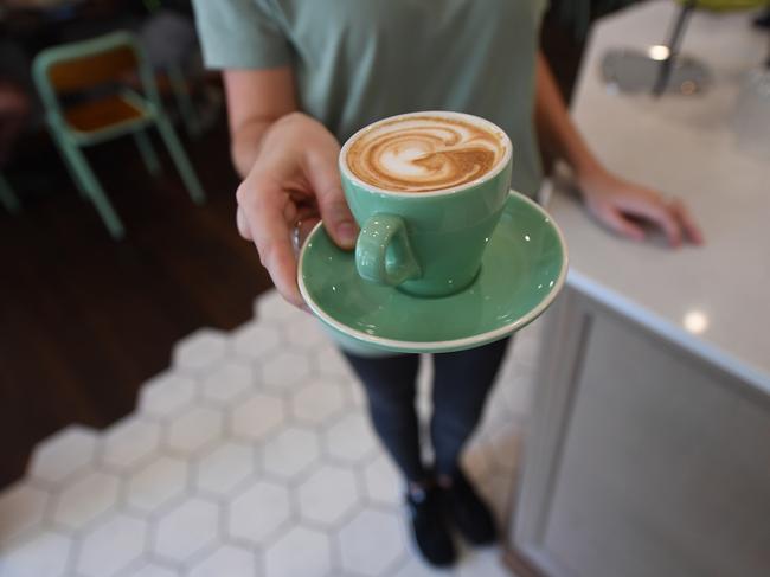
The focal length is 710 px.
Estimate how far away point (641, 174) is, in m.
0.831
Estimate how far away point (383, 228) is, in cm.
46.2
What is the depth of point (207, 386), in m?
1.610
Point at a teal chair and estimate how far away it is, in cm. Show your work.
Pixel: (106, 110)
Edge pixels: (70, 44), (196, 203)
Apparent size = sqrt((196 - 70)**2 + (203 - 44)**2) = 203 px
Real size ~ 57.4 cm
Depth = focal length * real size / apparent size = 710 * 57.4 / 203 = 200.8 cm
